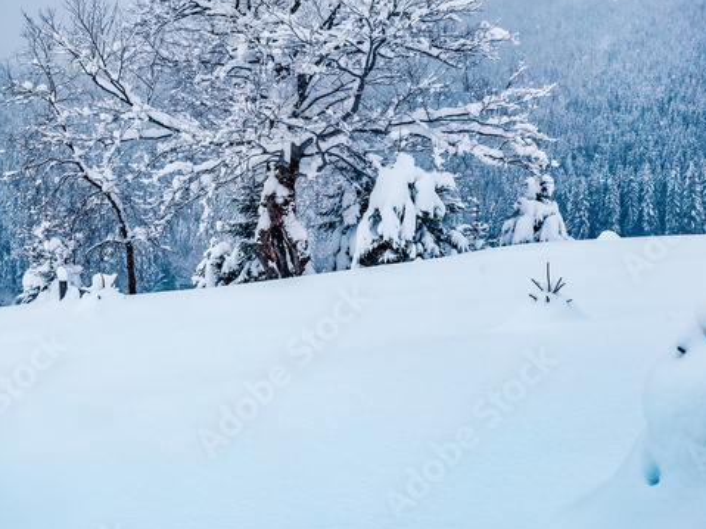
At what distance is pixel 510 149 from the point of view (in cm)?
1214

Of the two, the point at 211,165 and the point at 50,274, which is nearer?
the point at 211,165

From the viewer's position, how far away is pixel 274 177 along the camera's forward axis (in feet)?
41.5

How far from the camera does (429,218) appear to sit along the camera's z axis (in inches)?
499

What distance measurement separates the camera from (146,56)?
1236 centimetres

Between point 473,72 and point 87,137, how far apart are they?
789 cm

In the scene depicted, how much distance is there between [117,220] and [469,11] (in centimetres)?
1104

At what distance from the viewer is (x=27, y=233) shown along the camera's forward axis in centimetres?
2545

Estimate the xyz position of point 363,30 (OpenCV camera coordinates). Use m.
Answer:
(0.17, -4.28, 10.90)

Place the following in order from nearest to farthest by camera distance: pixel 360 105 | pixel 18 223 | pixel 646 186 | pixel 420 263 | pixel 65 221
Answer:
pixel 420 263 < pixel 360 105 < pixel 65 221 < pixel 18 223 < pixel 646 186

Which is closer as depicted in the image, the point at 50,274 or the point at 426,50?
the point at 426,50

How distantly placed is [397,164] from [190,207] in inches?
182

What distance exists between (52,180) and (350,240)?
7884mm

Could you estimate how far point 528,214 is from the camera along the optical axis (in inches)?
662

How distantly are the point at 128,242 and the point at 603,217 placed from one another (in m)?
68.3

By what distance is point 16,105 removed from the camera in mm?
13869

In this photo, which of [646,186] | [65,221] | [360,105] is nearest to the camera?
[360,105]

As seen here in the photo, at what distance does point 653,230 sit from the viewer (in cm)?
7719

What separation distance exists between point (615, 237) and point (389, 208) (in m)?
4.05

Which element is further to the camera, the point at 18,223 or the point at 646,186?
the point at 646,186

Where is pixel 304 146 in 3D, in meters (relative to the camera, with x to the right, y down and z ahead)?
(-1.00, -2.44, 12.52)

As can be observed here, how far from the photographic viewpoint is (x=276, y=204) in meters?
13.0

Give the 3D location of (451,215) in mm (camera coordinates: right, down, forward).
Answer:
(2100, -1115, 13451)
